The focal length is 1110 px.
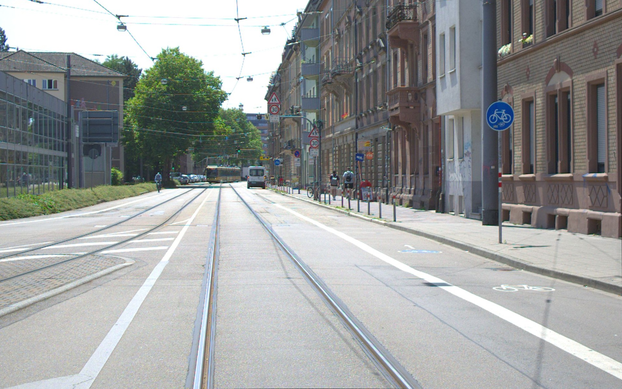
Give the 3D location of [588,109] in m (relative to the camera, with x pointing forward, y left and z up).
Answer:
(24.84, -6.25, 1.80)

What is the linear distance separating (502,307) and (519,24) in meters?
20.3

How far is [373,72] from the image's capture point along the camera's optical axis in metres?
62.7

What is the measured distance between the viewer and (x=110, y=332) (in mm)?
10646

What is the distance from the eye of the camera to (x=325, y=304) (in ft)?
42.0

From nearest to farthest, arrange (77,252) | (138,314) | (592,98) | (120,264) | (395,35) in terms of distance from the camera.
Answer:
(138,314)
(120,264)
(77,252)
(592,98)
(395,35)

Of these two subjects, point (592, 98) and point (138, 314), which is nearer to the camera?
point (138, 314)

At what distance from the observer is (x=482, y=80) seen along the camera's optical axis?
34.2 metres

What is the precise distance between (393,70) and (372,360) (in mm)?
46980

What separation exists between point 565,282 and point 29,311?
298 inches

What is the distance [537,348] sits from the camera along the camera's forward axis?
31.8 feet

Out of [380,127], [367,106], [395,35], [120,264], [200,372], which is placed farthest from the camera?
[367,106]

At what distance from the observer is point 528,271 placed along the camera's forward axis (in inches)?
715

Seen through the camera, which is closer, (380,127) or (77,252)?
(77,252)

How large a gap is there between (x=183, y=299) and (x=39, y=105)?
188 feet

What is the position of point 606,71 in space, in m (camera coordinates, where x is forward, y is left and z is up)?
(23.59, -6.32, 2.52)

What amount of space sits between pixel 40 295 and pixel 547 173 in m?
17.1

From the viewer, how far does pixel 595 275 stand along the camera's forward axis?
15.7m

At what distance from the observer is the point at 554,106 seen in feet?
89.6

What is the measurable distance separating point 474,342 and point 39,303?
5.27 meters

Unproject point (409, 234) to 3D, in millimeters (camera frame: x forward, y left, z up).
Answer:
(27665, -2505, -1089)

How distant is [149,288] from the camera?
48.2 feet

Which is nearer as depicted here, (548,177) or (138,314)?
(138,314)
